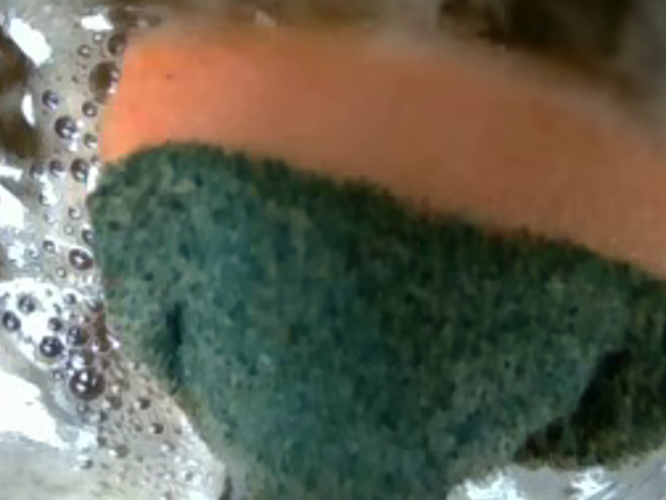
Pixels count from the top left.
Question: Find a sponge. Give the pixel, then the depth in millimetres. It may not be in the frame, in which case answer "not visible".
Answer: (418, 297), 69 millimetres

